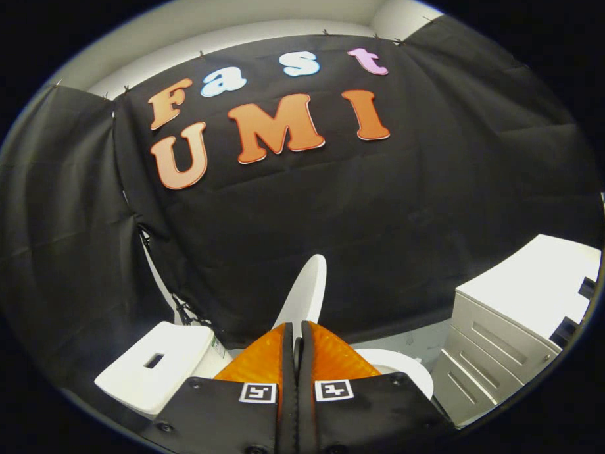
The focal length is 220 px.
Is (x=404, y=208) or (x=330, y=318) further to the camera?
(x=330, y=318)

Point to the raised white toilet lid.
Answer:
[306, 291]

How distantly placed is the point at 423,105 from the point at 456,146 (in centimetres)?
30.3

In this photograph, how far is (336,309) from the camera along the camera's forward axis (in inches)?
42.25

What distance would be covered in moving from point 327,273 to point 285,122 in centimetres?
83.0

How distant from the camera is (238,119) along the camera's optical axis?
83.7 centimetres

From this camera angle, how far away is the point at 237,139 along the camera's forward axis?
0.860m

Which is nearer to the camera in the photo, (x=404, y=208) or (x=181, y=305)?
(x=404, y=208)

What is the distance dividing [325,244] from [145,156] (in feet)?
3.604

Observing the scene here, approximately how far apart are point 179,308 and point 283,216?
98.4 cm

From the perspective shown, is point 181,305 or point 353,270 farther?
point 181,305

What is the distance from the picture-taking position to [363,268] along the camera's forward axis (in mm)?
1009

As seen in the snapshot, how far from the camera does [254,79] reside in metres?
0.799

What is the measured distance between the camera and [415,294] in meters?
1.045

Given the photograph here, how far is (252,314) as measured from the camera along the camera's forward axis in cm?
112.0

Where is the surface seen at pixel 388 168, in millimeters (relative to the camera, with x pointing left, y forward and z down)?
(-397, 906, -314)

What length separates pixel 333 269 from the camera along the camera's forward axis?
3.318ft

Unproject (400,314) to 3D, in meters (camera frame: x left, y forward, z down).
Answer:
(-0.584, 1.079, 0.579)
